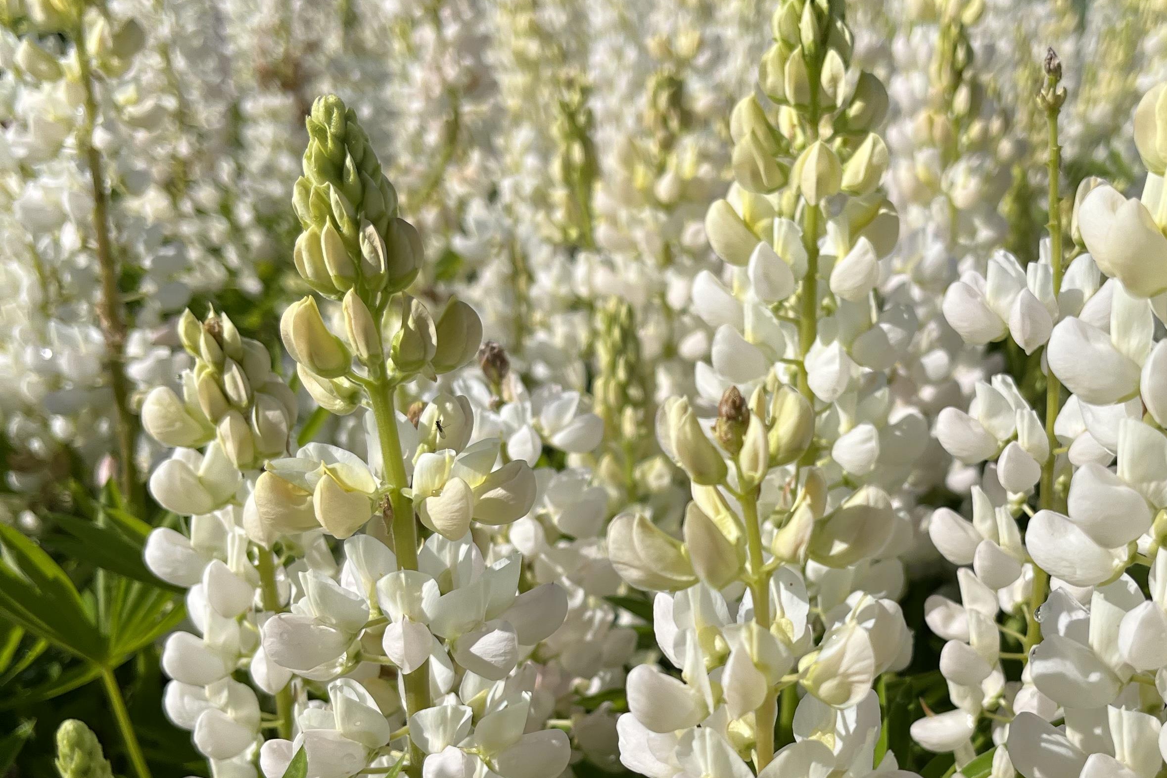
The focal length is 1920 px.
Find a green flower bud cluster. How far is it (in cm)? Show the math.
Pixel: (361, 275)
Edge pixels: (322, 100), (386, 375)
Apparent size = sqrt((386 - 322)^2 + (375 - 100)^2) = 282 px
Real size: about 5.8 cm
Depth = focal length * real size / apparent size = 1920 * 5.8 / 282 = 39.5 cm
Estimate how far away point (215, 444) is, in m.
0.46
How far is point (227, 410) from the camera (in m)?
0.45
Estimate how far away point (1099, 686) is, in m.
0.37
